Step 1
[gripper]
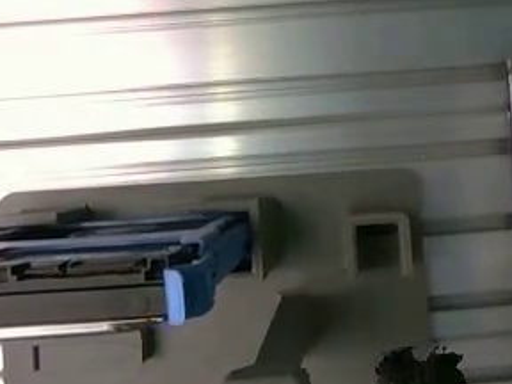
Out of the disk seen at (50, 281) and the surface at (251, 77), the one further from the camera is the surface at (251, 77).
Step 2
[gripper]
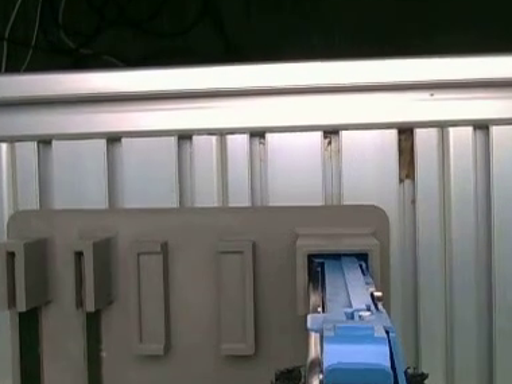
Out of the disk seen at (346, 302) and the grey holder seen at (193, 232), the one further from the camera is the grey holder.
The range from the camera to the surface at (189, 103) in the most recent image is 29 cm.
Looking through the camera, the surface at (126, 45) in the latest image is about 112 cm away.
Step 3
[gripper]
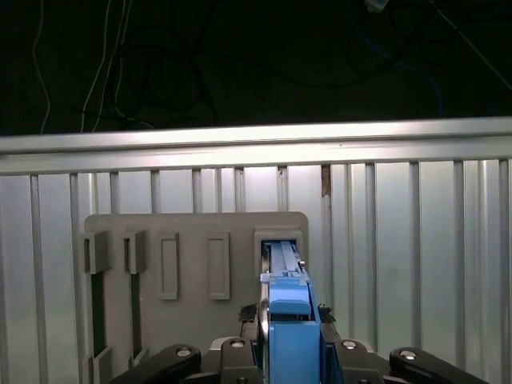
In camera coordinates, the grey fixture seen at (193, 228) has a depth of 29 cm.
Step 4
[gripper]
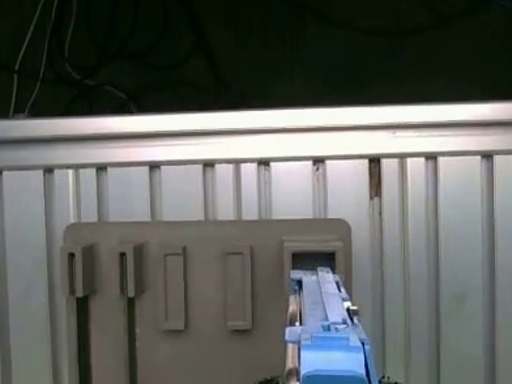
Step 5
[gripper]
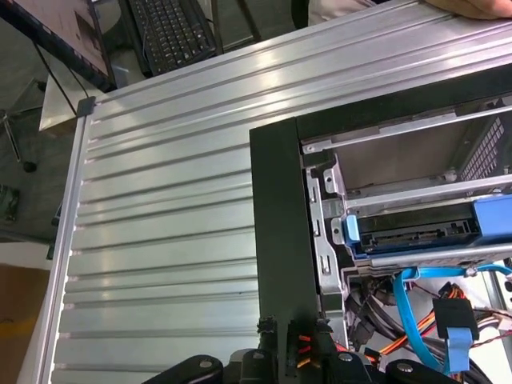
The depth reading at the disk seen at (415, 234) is 19 cm.
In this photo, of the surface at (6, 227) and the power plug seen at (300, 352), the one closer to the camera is the power plug seen at (300, 352).
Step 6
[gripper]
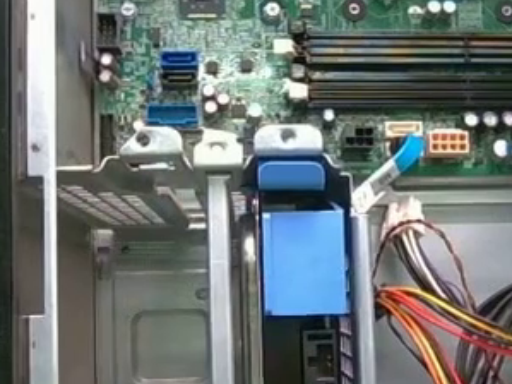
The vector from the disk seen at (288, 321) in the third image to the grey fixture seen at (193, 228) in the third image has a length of 17 cm.
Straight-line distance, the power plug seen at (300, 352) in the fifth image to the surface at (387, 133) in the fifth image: 14 cm.
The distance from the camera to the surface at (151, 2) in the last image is 33 cm.
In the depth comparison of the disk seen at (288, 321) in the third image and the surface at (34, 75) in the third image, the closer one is the disk seen at (288, 321) in the third image.
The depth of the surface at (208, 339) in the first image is 37 cm.
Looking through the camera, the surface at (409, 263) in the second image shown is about 28 cm away.
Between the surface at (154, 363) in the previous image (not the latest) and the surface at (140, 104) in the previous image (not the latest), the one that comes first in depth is the surface at (154, 363) in the previous image (not the latest).
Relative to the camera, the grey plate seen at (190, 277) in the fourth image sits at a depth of 37 cm.
